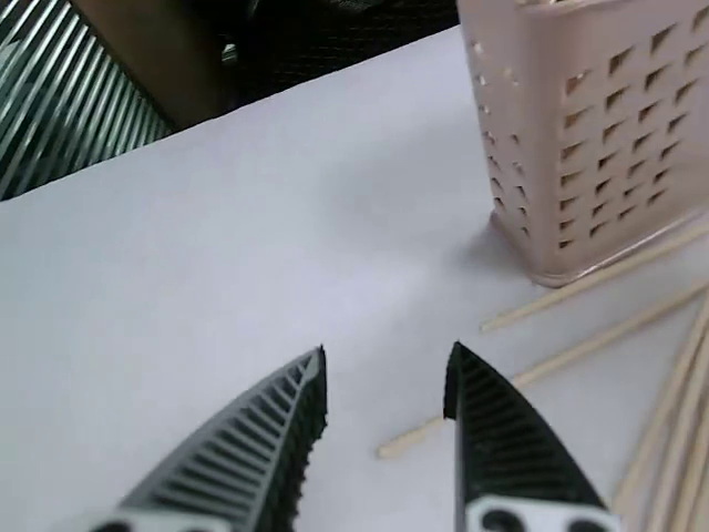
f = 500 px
From the camera's viewpoint, the closer of point (479, 388) and point (696, 473) is point (479, 388).
Point (236, 491) sits 3.4 inches from the camera.
Looking through the camera, point (591, 160) is about 7.5 inches away.
The distance from the camera to point (694, 192) is 9.4 inches.
Seen from the camera, point (392, 79) lies at a depth of 14.9 inches.
The distance from point (479, 388) to point (392, 79) is 12.3 inches.
